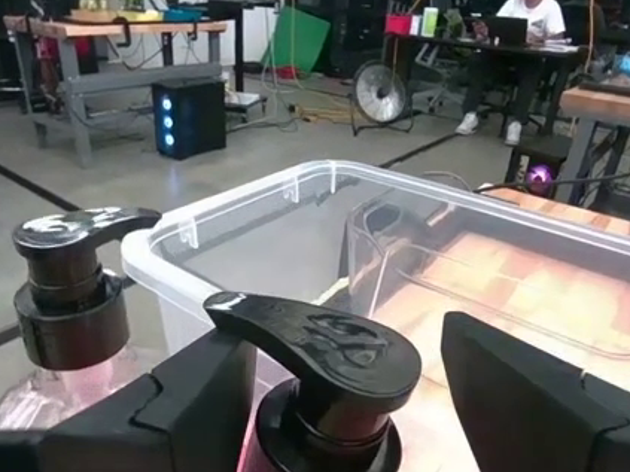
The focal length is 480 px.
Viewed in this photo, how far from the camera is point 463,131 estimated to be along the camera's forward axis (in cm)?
397.4

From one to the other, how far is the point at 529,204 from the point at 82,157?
296.5 cm

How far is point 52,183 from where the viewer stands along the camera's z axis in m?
2.757

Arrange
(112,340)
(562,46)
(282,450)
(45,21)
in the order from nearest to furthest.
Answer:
(282,450) < (112,340) < (45,21) < (562,46)

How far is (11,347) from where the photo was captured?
4.990ft

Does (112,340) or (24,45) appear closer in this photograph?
(112,340)

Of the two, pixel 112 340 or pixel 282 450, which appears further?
pixel 112 340

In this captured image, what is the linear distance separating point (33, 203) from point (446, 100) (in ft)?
11.142

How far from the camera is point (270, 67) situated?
5.231 m

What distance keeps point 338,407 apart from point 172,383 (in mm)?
31

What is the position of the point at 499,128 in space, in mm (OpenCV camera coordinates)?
(1581, -917, 4182)

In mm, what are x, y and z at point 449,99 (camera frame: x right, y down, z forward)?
(1189, -1215, 4343)

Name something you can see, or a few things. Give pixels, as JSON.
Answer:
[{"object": "clear pump bottle", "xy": [320, 413]}]

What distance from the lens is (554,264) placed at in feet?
0.911

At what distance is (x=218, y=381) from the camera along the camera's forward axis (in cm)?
7.5

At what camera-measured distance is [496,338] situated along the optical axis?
0.293 feet

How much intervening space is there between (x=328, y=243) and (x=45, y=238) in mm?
251

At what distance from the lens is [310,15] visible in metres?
5.256
